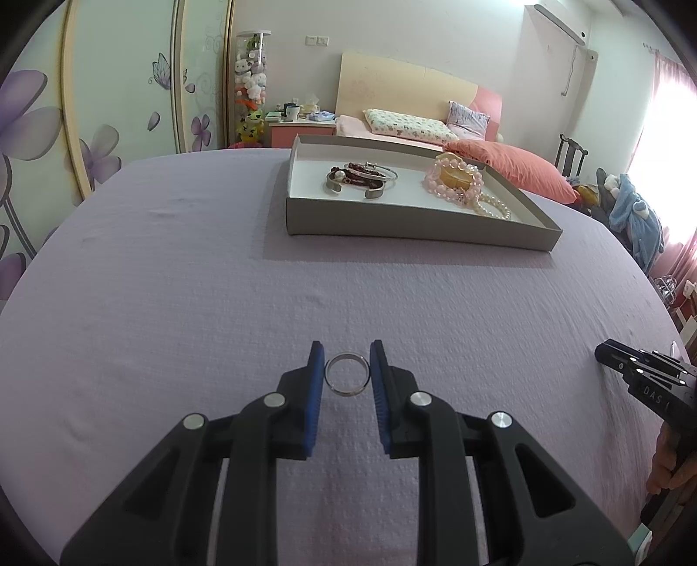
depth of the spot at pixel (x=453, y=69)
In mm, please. 1593 mm
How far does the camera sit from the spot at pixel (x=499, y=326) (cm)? 18.1 cm
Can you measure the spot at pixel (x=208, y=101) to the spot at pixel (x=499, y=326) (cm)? 199.4 cm
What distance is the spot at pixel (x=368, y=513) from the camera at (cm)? 9.0 cm
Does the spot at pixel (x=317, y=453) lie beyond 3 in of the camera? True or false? true
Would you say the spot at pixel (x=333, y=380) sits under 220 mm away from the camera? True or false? true
